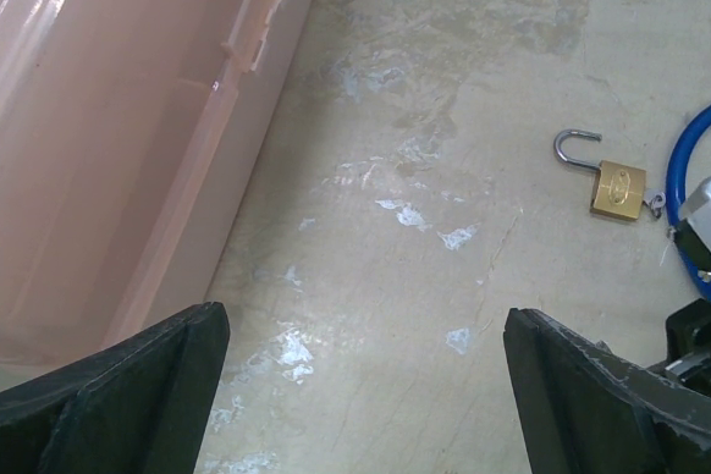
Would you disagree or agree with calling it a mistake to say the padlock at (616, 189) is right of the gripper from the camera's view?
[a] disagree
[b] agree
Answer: [a] disagree
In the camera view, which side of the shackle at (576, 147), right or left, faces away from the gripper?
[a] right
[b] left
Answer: [a] right
